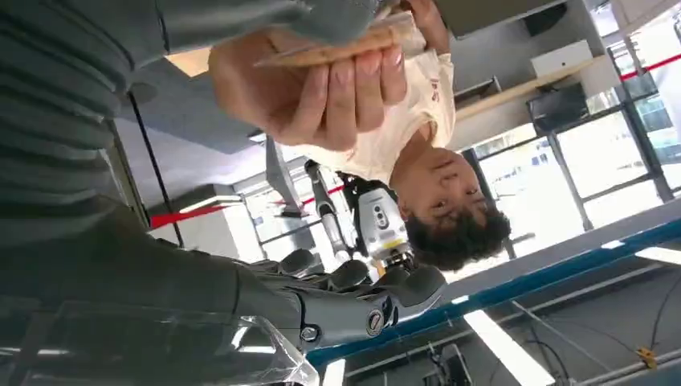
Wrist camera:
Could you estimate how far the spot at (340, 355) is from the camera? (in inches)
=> The spot at (340, 355) sits about 149.1 inches away.
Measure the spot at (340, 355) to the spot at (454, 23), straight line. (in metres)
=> Close to 3.937 metres.
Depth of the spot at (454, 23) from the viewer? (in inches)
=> 14.0 inches from the camera.
